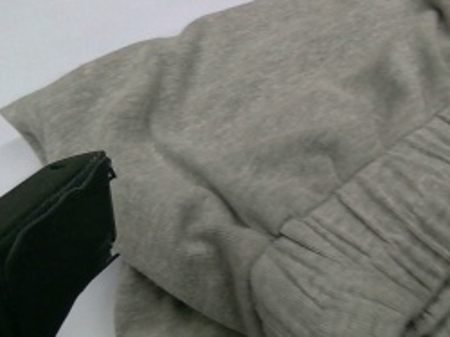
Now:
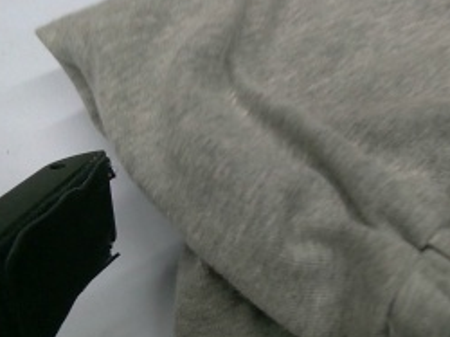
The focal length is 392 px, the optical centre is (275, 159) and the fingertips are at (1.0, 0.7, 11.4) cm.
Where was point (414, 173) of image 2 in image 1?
[289, 181]
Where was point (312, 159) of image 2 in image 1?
[206, 183]
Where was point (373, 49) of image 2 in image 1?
[265, 98]
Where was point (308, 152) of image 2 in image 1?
[207, 179]
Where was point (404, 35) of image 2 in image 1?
[289, 85]
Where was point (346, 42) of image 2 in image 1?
[242, 95]
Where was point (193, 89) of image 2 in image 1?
[116, 142]
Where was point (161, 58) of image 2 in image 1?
[95, 122]
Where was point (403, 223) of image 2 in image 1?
[261, 220]
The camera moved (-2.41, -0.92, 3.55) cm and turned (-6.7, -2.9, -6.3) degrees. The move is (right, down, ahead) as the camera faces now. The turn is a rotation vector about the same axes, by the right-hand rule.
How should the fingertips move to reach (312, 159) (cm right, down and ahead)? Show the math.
In image 1: (206, 183)
Lens distortion: small
Without the rotation = (206, 183) rotated by (6.7, 2.9, 6.3) degrees = (227, 131)
Shift in x = 227 - 312 = -85 px
Pixels from centre = 227 - 275 = -48 px
Depth = (focal length × move right - pixels from centre × move ahead) / shift = (392 × (-2.41) - (-48) × 3.55) / (-85) = (-944.72 - (-170.4)) / (-85) = -774.32 / (-85) = 9.1 cm
Right of the camera = (x - centre x) × depth / focal length = (312 - 275) × 9.1 / 392 = 0.9 cm
Down from the camera = (y - centre y) × depth / focal length = (159 - 159) × 9.1 / 392 = 0.0 cm
Offset = (right, down, depth) - fingertips = (0.9, 0.0, 9.1) - (1.0, 0.7, 11.4) = (-0.1, -0.7, -2.3) cm
Would closing now pinch that exact spot? maybe
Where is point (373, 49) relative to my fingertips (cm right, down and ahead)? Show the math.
In image 1: (265, 98)
Lens distortion: small
Without the rotation = (265, 98) rotated by (6.7, 2.9, 6.3) degrees = (294, 50)
Shift in x = 294 - 373 = -79 px
Pixels from centre = 294 - 275 = 19 px
Depth = (focal length × move right - pixels from centre × move ahead) / shift = (392 × (-2.41) - 19 × 3.55) / (-79) = (-944.72 - 67.45) / (-79) = -1012.17 / (-79) = 12.8 cm
Right of the camera = (x - centre x) × depth / focal length = (373 - 275) × 12.8 / 392 = 3.2 cm
Down from the camera = (y - centre y) × depth / focal length = (49 - 159) × 12.8 / 392 = -3.6 cm
Offset = (right, down, depth) - fingertips = (3.2, -3.6, 12.8) - (1.0, 0.7, 11.4) = (2.2, -4.3, 1.4) cm
Would closing now pinch that exact spot? no
